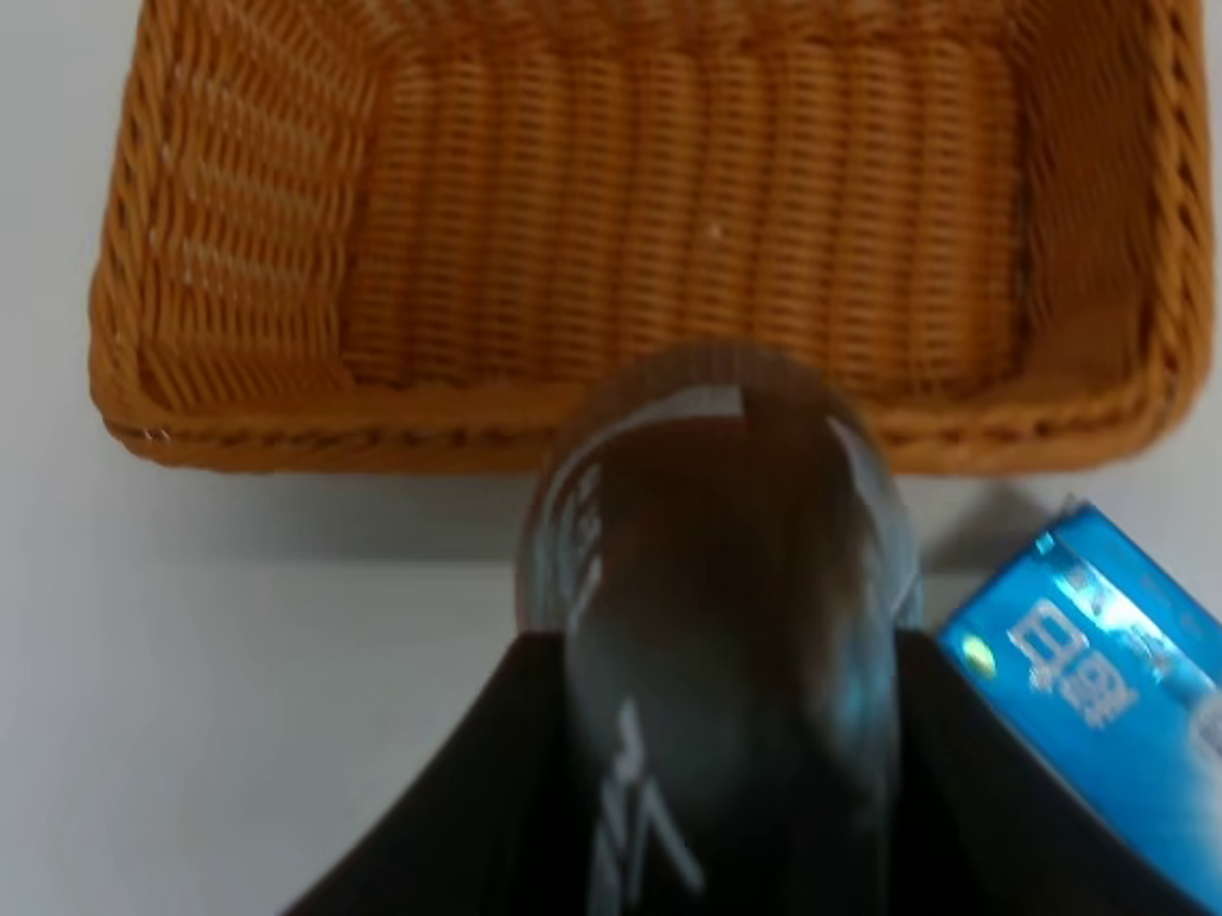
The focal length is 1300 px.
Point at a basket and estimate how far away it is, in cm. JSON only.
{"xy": [322, 435], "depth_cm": 33.4}
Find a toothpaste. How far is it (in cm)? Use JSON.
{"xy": [1135, 724], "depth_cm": 32.0}
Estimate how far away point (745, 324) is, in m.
0.400
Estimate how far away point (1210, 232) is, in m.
0.304
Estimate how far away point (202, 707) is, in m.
0.414
